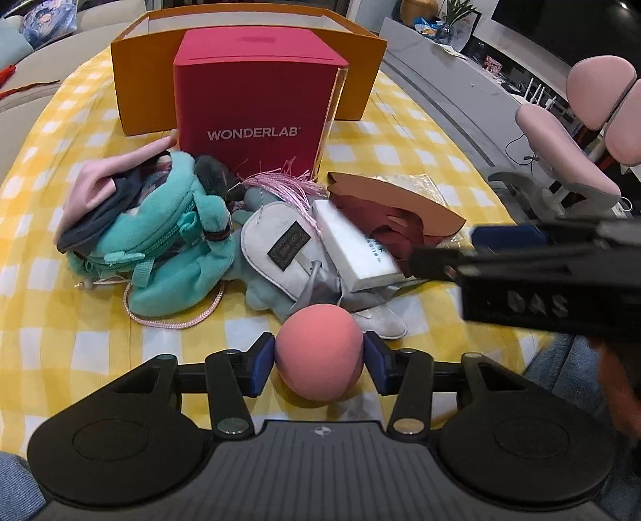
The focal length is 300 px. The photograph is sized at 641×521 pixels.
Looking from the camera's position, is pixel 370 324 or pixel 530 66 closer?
pixel 370 324

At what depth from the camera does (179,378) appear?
87 mm

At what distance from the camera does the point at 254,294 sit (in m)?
0.177

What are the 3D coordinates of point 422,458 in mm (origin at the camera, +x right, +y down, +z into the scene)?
(20, 38, 49)

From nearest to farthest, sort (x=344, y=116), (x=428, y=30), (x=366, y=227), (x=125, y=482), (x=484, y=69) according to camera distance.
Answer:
1. (x=125, y=482)
2. (x=366, y=227)
3. (x=344, y=116)
4. (x=484, y=69)
5. (x=428, y=30)

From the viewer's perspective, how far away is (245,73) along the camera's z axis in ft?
0.510

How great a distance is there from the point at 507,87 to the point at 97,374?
6.421ft

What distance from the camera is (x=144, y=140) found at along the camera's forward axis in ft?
0.847

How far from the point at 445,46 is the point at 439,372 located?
7.337 feet

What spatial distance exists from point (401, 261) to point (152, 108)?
0.288 m

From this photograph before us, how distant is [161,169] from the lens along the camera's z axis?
6.59 inches

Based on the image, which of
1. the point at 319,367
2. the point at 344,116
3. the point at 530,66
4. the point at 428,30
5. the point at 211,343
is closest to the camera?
the point at 319,367

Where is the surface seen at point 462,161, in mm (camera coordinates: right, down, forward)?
(188, -143, 354)

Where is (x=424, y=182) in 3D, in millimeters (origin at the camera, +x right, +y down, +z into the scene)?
(110, -92, 301)

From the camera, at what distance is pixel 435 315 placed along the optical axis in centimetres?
21.3

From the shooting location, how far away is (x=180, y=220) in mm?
147

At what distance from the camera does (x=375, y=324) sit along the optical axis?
189 mm

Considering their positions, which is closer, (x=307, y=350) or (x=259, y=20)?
(x=307, y=350)

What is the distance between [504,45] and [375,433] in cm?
221.3

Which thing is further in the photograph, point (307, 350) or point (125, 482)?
point (307, 350)

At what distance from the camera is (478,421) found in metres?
0.056

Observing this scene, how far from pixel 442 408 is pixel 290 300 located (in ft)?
0.412

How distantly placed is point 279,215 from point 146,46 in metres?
0.220
